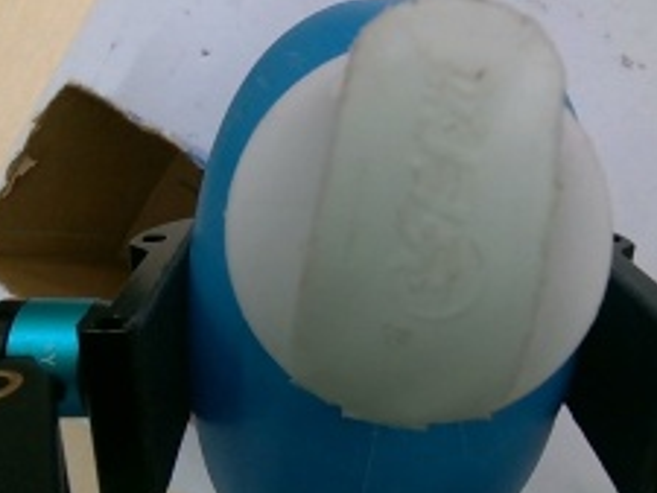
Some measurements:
Between the point at (94, 293) and the point at (313, 4), the one lying at greater depth is the point at (313, 4).
From where the picture was taken, the point at (521, 1) is about 42.0 centimeters away.
Seen from the camera, the point at (474, 243) lies at a depth of 6.2 centimeters.
As far as I can tell, the point at (386, 252) is 6.2 centimeters from the camera.
The distance from the camera to the point at (506, 205) is 6.1 centimeters.
The point at (401, 153) has a depth from the camera of 6.0 centimeters.
